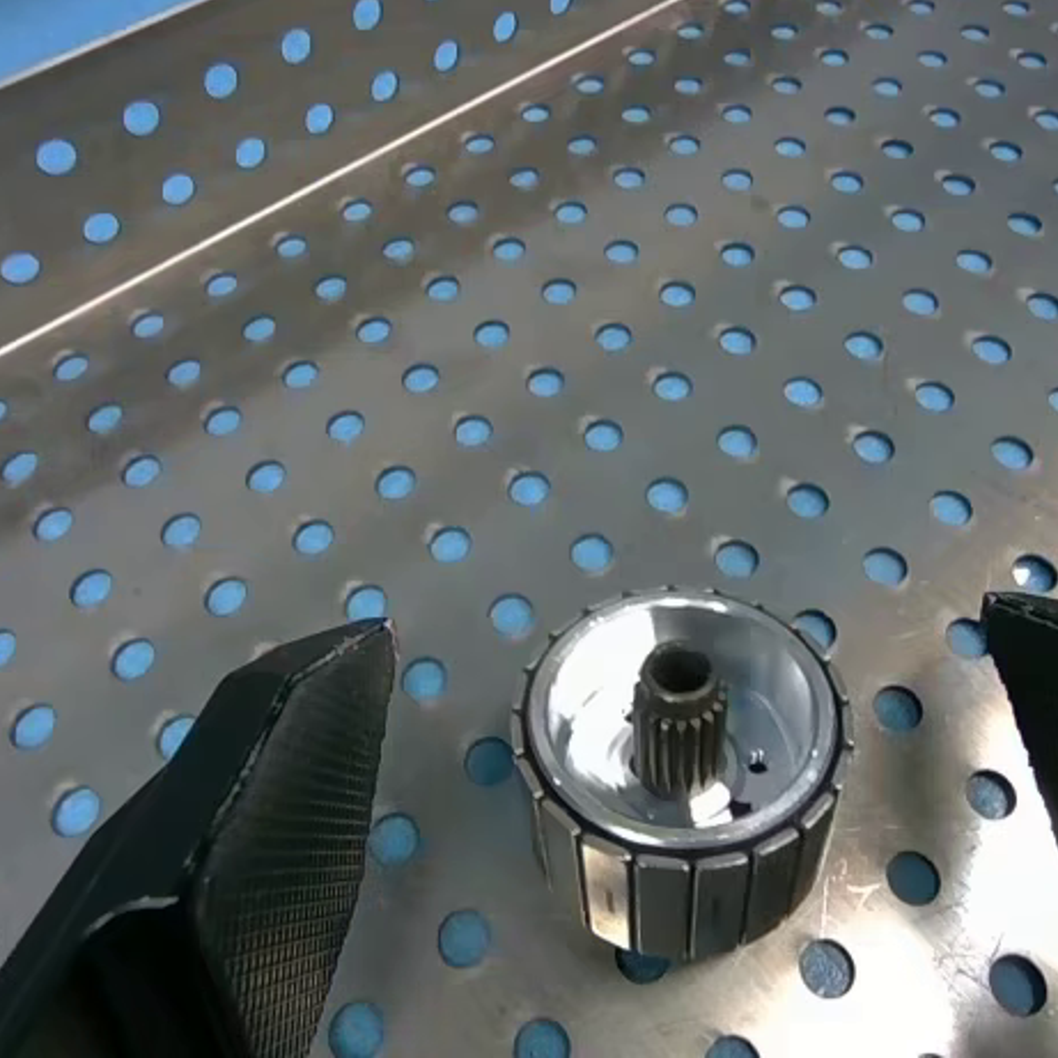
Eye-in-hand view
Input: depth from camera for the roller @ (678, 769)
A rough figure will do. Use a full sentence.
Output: Relative to the camera, the roller @ (678, 769) sits at a depth of 4 inches.
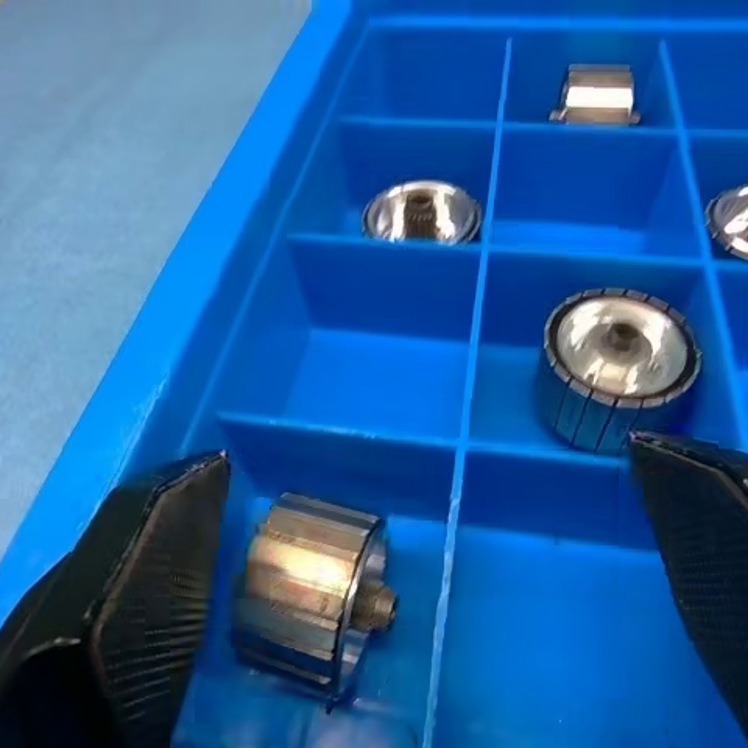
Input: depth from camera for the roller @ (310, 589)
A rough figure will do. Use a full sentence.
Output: Relative to the camera, the roller @ (310, 589) sits at a depth of 4 inches.
